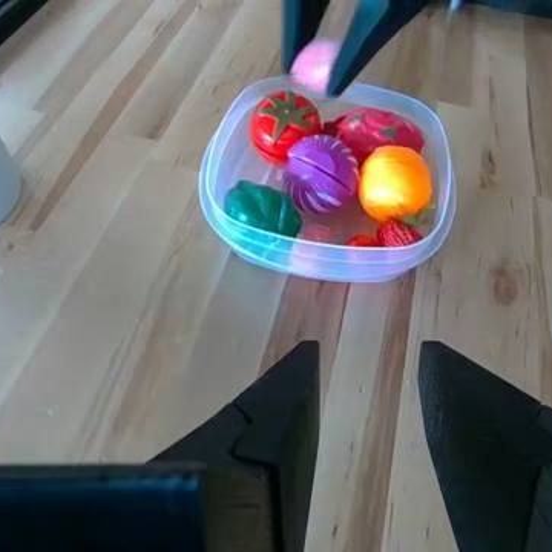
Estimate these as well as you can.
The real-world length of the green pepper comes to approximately 2.0 inches.
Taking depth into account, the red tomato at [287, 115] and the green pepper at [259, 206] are 3.2 inches apart.
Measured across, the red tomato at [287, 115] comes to 1.9 inches.
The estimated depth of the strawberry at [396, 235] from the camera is 12.7 inches.
